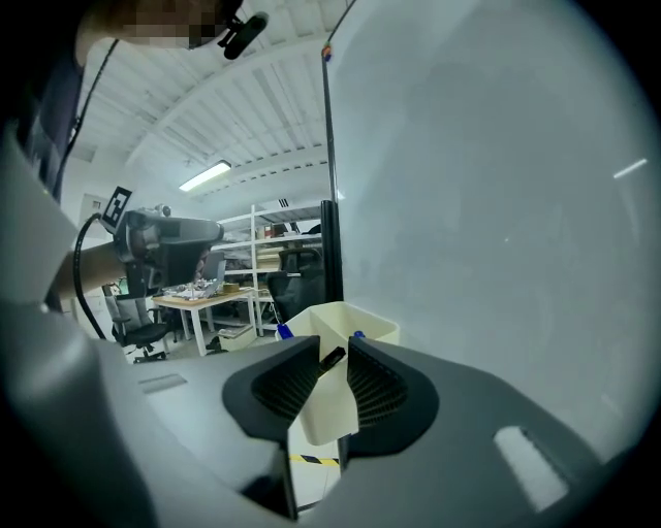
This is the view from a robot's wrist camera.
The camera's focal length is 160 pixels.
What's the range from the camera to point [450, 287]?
Its depth is about 0.103 meters.
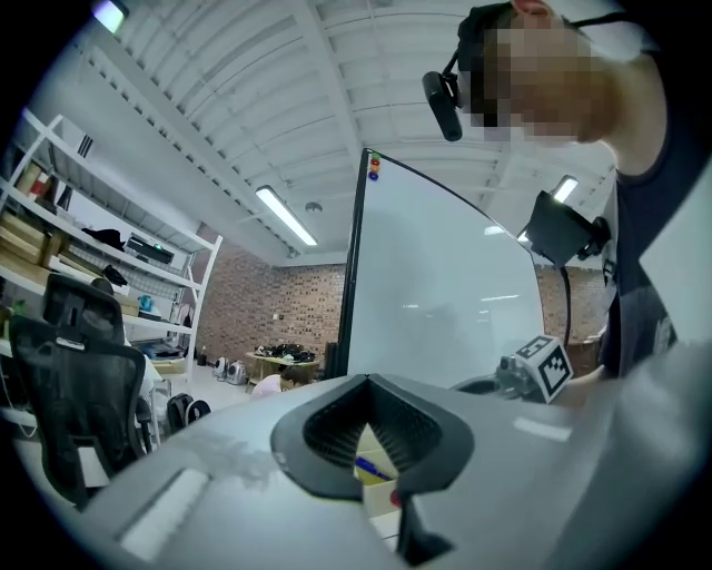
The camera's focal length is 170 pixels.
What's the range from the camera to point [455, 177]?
Its depth is about 1.531 meters.
